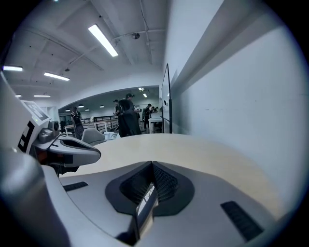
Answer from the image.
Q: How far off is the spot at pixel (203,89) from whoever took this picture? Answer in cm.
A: approx. 65.9 centimetres
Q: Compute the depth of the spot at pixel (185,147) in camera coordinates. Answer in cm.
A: approx. 47.1 centimetres
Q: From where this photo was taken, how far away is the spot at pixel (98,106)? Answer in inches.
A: approx. 158.8 inches
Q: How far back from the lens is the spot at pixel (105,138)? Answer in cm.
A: approx. 135.2 centimetres
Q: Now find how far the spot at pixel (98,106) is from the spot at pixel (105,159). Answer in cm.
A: approx. 518.5 centimetres
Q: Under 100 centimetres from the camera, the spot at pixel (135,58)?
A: no
